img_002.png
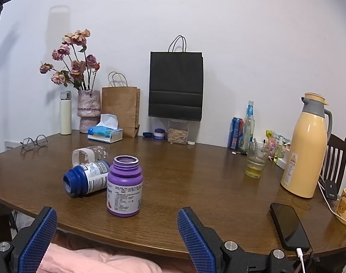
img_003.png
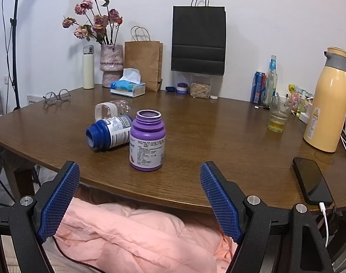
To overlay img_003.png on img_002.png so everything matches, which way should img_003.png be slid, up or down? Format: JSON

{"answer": "down"}

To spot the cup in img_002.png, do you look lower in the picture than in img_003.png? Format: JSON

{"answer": "yes"}

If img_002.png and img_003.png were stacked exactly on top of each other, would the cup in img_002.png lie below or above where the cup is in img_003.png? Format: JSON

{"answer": "below"}

